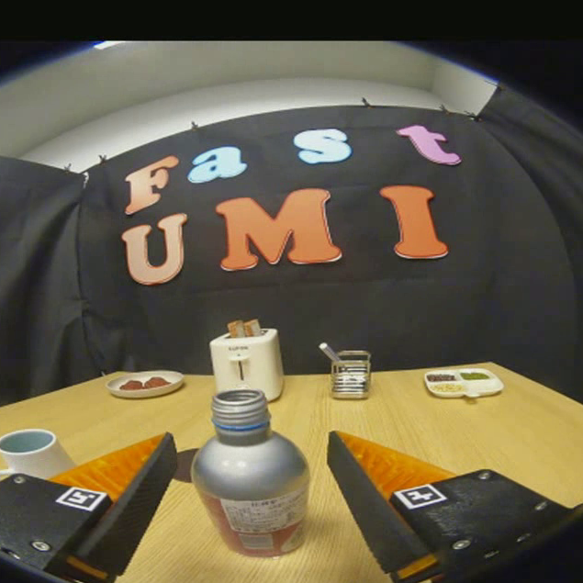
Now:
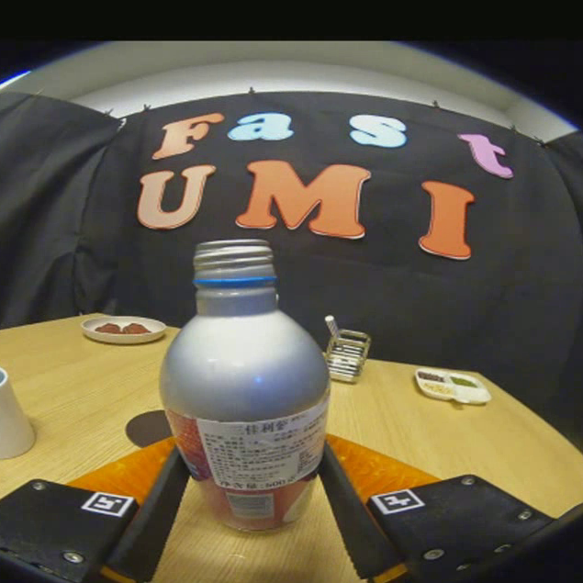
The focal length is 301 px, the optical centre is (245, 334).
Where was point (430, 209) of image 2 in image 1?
[395, 215]
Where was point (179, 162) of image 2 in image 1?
[152, 214]
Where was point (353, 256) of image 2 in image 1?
[337, 278]
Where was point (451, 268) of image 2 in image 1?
[433, 268]
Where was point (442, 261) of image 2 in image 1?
[422, 263]
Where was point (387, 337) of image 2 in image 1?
[388, 348]
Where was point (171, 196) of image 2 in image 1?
[154, 249]
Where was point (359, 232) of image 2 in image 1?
[336, 254]
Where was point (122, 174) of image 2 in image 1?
[103, 234]
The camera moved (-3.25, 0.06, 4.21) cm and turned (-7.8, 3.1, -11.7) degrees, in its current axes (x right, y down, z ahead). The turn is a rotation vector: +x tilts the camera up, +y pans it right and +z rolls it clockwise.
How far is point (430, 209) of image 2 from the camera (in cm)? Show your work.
In image 1: (395, 215)
Lens distortion: too large to triangulate
Depth ≈ 67.2 cm
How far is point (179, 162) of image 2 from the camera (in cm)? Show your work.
In image 1: (152, 214)
Lens distortion: too large to triangulate
Depth ≈ 88.2 cm
